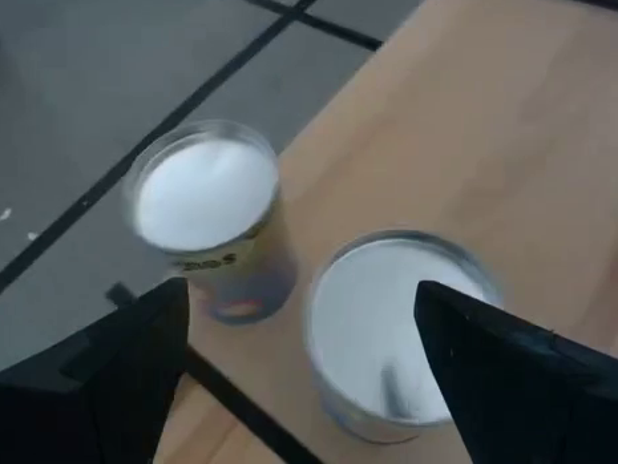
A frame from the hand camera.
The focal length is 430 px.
Q: Imagine a barrier running down the left edge of the frame. Which would be nearer to it sideways, the silver-topped can @ (396,325) or the white-topped can @ (206,198)?
A: the white-topped can
Q: Moving your eyes upward from the bottom of the picture, which do you hit first: the white-topped can @ (206,198) or the silver-topped can @ (396,325)?
A: the silver-topped can
Q: If the image were displayed upside down on a monitor, which of the silver-topped can @ (396,325) or the white-topped can @ (206,198) would a viewer see further down the screen?
A: the white-topped can
Q: Is a leftward move in the image the correct choice for getting from the silver-topped can @ (396,325) to the white-topped can @ (206,198)?
A: yes
